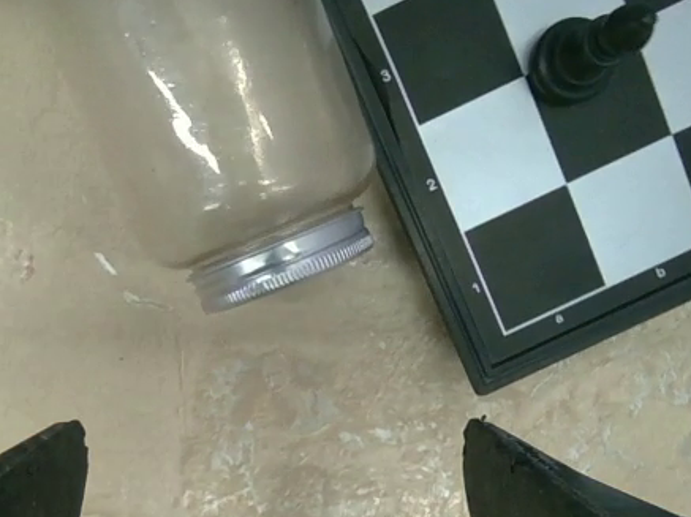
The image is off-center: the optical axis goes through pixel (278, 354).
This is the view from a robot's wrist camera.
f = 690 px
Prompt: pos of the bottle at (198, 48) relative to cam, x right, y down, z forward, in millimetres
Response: (-19, -74, 164)

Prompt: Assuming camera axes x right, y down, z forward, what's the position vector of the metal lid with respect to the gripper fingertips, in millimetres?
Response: (-8, -45, 28)

